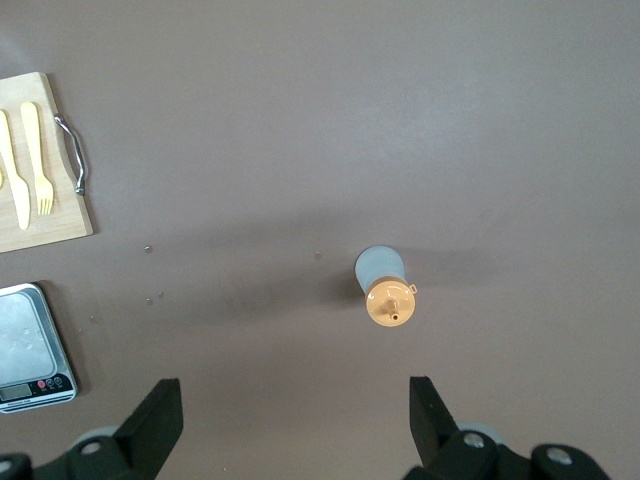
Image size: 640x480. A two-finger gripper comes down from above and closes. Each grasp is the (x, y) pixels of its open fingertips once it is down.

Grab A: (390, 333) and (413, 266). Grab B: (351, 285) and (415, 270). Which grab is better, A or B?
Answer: A

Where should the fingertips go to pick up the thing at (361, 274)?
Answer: [[356, 303], [420, 285]]

